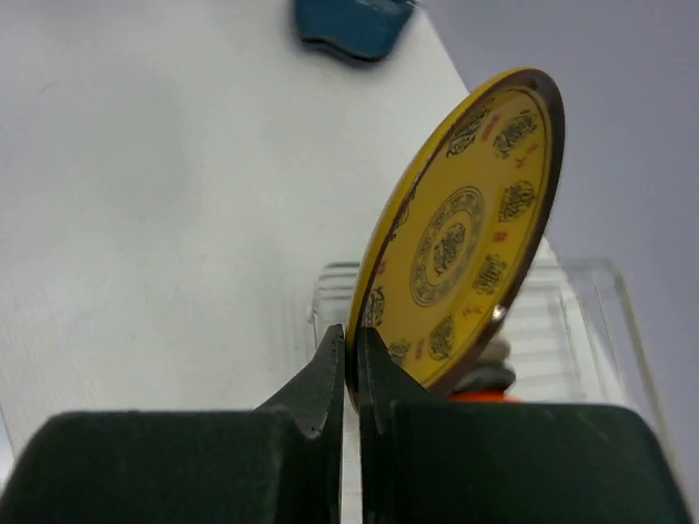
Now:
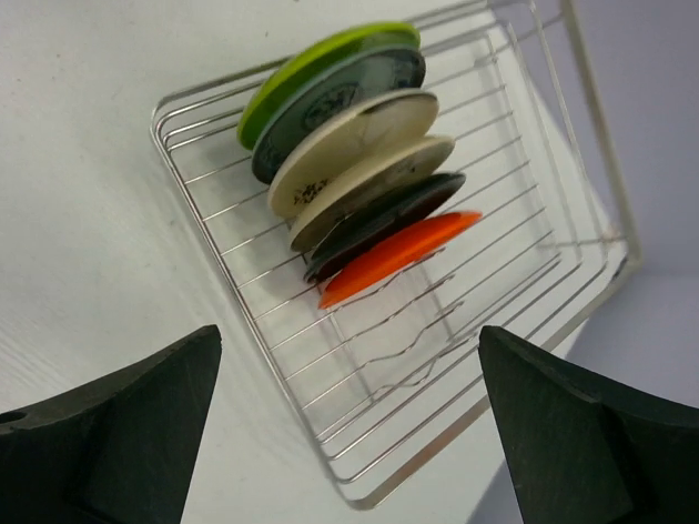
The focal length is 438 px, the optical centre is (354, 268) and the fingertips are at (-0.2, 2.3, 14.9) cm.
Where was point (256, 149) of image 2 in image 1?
[363, 301]
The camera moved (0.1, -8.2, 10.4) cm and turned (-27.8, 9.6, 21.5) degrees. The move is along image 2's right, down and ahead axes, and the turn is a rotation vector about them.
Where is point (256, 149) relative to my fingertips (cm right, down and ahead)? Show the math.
Same point in image 1: (363, 301)
Lens distortion: small
With the camera's turn undone = (363, 301) rotated by (27.8, -9.6, -21.5) degrees = (257, 90)
Parallax in y = 90 - 149 = -59 px
Pixels from centre = 90 - 268 = -178 px
Depth = (focal length * move down - pixels from centre * move ahead) / parallax = (438 * (-8.2) - (-178) * 10.4) / (-59) = (-3591.6 - (-1851.2)) / (-59) = -1740.4 / (-59) = 29.5 cm
Right of the camera = (x - centre x) * depth / focal length = (256 - 354) * 29.5 / 438 = -6.6 cm
Down from the camera = (y - centre y) * depth / focal length = (149 - 268) * 29.5 / 438 = -8.0 cm
Offset = (right, down, depth) - fingertips = (-6.6, -8.0, 29.5) - (-0.2, 2.3, 14.9) = (-6.4, -10.3, 14.6) cm
If I closed now, would that point be between the fingertips? no
